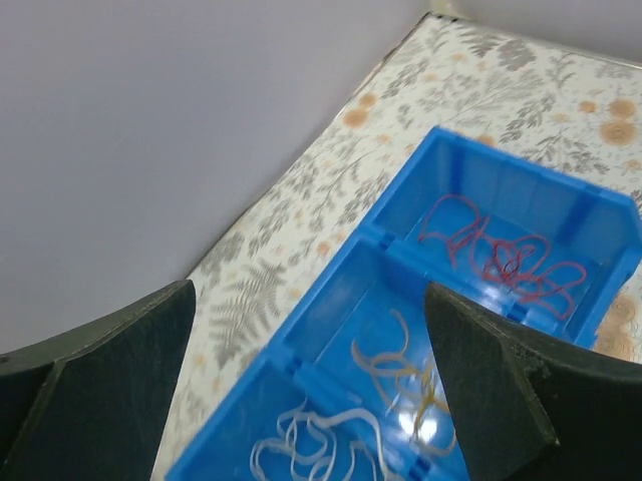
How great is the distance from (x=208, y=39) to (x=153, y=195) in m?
0.189

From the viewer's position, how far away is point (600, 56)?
1.837 feet

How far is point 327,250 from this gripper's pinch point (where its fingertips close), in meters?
0.393

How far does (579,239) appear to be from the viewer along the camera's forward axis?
0.426 m

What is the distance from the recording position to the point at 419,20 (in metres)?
0.704

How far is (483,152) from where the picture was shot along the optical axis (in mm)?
415

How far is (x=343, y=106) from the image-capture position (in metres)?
0.656

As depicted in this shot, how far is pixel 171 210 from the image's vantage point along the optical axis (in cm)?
50.6

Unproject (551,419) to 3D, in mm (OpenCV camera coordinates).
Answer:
(44, 32, 72)

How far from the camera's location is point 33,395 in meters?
0.064

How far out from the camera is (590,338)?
360 millimetres

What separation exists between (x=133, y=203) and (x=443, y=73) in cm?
50.6

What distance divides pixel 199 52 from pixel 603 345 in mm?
529

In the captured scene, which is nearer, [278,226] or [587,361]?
[587,361]

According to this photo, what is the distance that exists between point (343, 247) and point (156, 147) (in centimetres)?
24.1

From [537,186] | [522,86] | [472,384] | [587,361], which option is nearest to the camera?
[587,361]

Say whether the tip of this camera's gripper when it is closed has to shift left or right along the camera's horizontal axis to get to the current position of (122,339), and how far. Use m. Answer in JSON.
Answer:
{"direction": "left", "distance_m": 0.044}

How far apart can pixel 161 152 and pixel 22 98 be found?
0.472 ft

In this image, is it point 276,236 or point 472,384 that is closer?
point 472,384

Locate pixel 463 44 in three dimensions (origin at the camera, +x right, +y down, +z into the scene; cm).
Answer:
(24.9, -32.9, 64.2)

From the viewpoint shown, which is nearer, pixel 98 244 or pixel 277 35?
pixel 98 244

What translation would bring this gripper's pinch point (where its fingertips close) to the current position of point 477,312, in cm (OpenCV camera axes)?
(4.7, 0.1, -4.0)

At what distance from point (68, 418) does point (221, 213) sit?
51.7 cm

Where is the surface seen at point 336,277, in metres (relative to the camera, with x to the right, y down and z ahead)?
(0.024, 0.034, 0.407)

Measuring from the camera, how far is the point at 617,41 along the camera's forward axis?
561 mm

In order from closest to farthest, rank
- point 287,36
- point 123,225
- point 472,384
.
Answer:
point 472,384
point 123,225
point 287,36

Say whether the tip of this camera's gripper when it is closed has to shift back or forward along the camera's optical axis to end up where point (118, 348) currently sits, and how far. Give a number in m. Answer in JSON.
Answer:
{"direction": "back", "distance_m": 0.058}
